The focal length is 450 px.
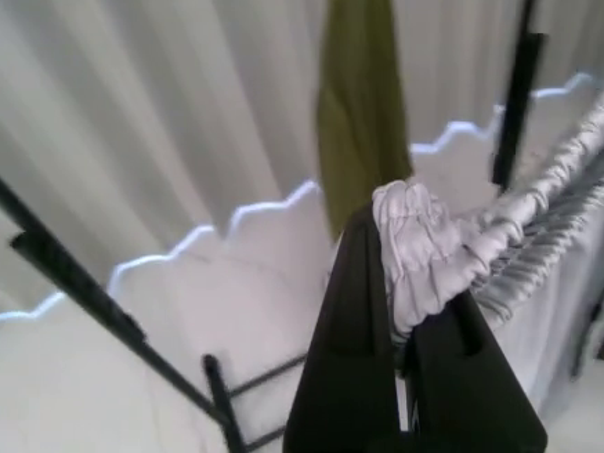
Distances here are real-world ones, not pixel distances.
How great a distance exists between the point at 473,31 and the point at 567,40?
17.63 inches

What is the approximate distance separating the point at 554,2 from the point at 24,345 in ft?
6.360

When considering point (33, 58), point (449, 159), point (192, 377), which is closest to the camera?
point (33, 58)

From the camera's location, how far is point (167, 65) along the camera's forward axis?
3.630 ft

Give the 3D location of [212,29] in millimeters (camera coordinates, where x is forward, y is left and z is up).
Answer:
(1083, 209, 465)

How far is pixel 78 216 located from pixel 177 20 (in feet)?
1.996

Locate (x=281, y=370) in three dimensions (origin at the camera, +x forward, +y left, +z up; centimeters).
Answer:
(115.7, 5.1, -37.1)

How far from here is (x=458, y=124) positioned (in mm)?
1622

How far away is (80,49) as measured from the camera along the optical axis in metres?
1.019

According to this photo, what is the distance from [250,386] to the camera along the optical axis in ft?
3.763

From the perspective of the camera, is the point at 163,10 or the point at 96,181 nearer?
the point at 163,10

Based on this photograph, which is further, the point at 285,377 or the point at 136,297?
the point at 136,297

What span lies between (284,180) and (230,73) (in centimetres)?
40.6

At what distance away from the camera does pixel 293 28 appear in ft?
3.721

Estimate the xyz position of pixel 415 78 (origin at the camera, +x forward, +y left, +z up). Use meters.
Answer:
(1.395, -0.360, 0.470)

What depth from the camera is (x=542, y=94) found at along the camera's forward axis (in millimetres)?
1684

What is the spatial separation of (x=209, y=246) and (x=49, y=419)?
0.619 m

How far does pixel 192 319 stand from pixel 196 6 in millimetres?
818

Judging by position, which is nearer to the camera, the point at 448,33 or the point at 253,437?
the point at 253,437

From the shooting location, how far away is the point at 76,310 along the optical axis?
4.643 feet

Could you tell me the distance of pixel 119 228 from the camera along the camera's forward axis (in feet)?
4.509

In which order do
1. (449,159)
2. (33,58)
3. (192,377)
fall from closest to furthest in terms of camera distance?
1. (33,58)
2. (192,377)
3. (449,159)

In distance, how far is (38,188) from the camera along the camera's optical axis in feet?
3.923
